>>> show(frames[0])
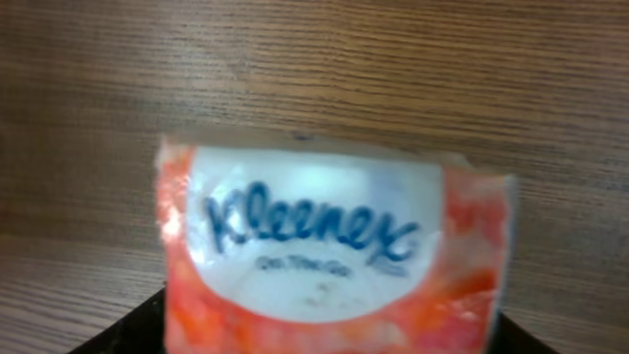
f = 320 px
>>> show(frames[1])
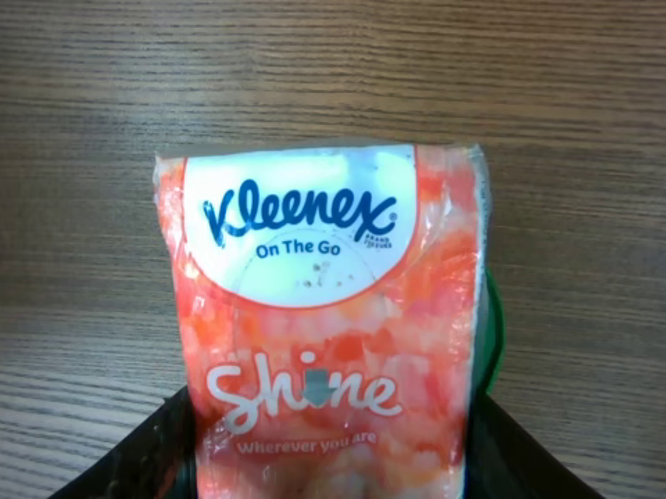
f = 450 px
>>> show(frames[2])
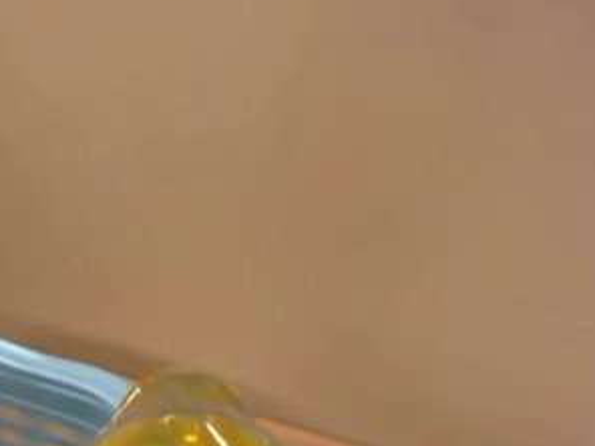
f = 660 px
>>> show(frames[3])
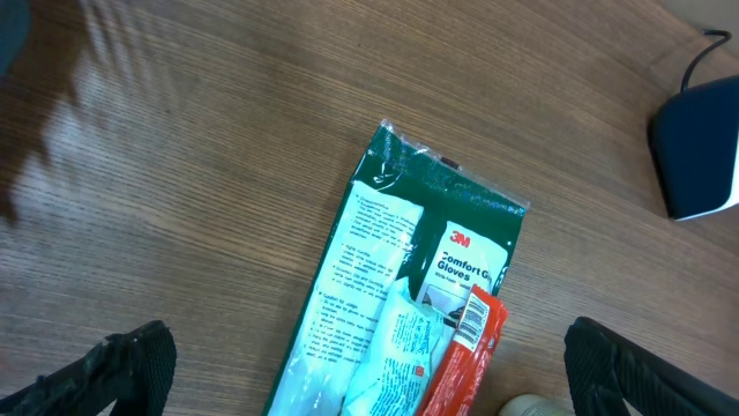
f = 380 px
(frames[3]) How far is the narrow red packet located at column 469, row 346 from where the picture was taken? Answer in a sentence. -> That's 22.2cm.
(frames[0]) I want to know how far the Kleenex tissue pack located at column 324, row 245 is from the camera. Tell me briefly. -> About 5.8cm.
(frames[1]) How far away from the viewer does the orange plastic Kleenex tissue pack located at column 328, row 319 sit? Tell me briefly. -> Roughly 7.1cm from the viewpoint.
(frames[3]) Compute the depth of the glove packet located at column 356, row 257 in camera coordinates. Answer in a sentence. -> It's 24.2cm away.
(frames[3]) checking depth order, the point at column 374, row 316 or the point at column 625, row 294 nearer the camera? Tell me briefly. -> The point at column 374, row 316, it seems.
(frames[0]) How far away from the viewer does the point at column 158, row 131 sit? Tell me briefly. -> Maybe 16.3cm.
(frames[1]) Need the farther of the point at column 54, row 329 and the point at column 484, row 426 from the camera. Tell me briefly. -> Looks like the point at column 54, row 329.
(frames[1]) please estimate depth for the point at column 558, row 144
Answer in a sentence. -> I'd estimate 16.8cm.
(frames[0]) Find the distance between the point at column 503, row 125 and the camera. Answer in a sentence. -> The point at column 503, row 125 sits about 14.2cm away.
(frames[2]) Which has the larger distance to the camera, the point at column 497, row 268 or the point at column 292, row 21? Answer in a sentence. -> The point at column 497, row 268 is deeper.
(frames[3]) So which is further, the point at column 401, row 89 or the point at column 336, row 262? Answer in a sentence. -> It's the point at column 401, row 89.
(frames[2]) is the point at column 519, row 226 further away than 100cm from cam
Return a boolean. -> False
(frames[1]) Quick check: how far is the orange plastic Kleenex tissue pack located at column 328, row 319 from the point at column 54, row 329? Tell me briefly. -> Estimated: 18.5cm.
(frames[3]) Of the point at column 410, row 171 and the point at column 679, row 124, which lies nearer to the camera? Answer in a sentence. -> The point at column 410, row 171 is nearer the lens.
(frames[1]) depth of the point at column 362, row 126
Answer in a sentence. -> The depth is 17.5cm.
